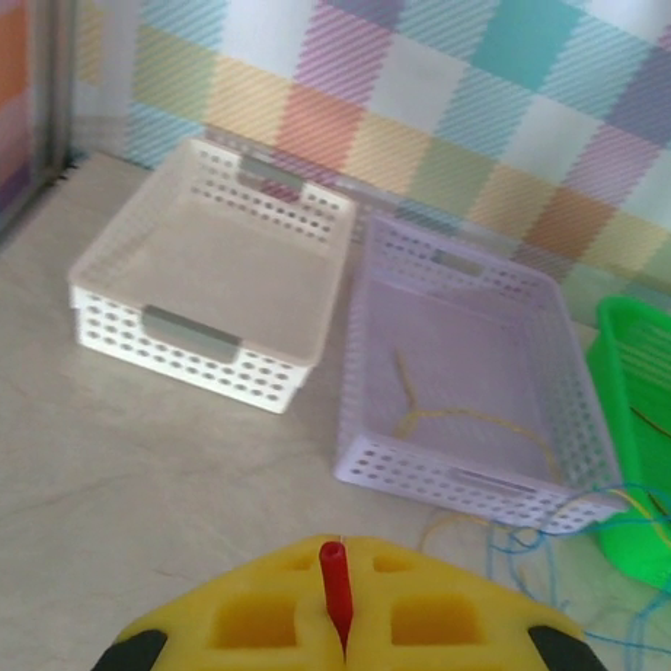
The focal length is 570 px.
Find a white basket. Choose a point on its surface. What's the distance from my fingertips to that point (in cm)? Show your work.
Where the fingertips would meet: pixel (344, 567), depth ≈ 9.3 cm
White basket: pixel (207, 284), depth ≈ 60.2 cm
Ahead = object depth - fingertip depth = 60.2 - 9.3 = 50.9 cm
Right of the fingertips ≈ -14.0 cm
Down from the fingertips ≈ -10.5 cm
Distance = √(ahead² + right² + down²) = √(50.9² + (-14.0)² + (-10.5)²) = 53.8 cm
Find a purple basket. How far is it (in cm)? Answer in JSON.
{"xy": [504, 440], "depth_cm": 60.0}
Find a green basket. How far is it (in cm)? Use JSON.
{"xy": [662, 370], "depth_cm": 74.9}
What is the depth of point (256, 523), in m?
0.444
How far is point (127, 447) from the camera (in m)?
0.449
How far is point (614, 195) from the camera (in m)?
0.720
